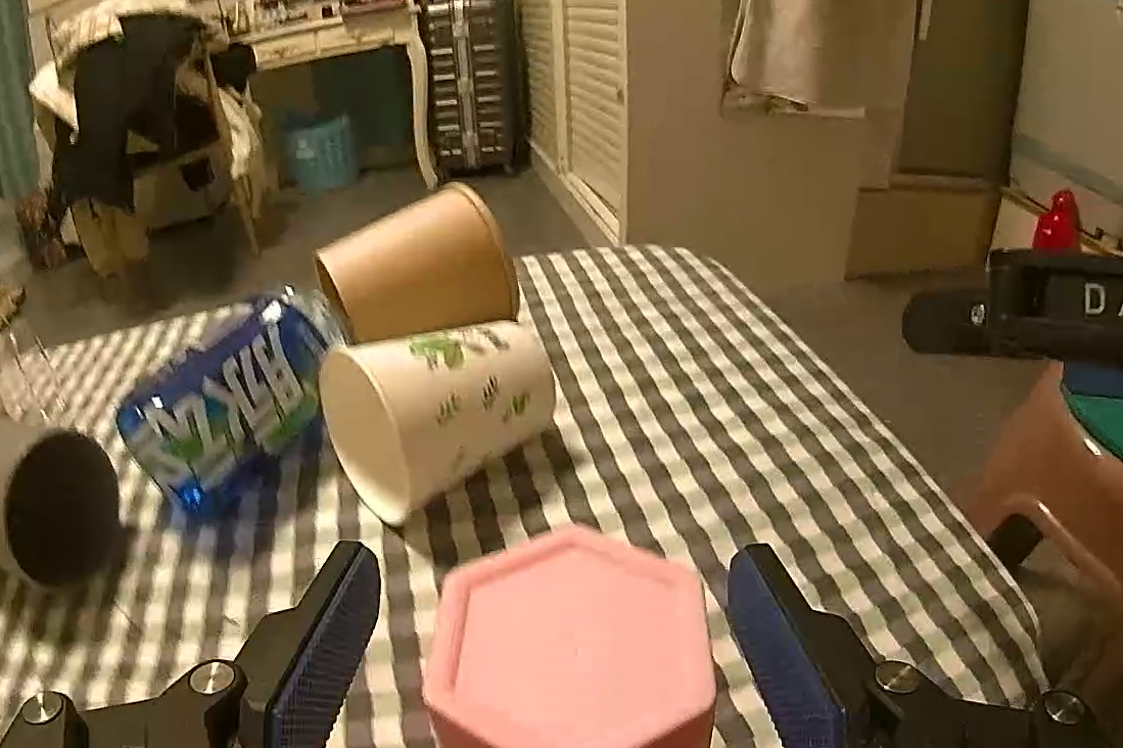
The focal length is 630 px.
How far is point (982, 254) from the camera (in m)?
1.57
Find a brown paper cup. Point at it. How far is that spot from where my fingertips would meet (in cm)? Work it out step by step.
Where the fingertips would meet: at (550, 555), depth ~ 13.1 cm
Brown paper cup: at (430, 265), depth ~ 30.5 cm
Ahead = object depth - fingertip depth = 30.5 - 13.1 = 17.4 cm
Right of the fingertips ~ -6.0 cm
Down from the fingertips ~ -9.7 cm
Total distance = sqrt(ahead**2 + right**2 + down**2) = sqrt(17.4**2 + (-6.0)**2 + (-9.7)**2) = 20.8 cm
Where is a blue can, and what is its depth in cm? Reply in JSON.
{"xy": [237, 399], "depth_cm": 23.4}
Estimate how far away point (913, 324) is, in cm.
16.6
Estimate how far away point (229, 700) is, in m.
0.07
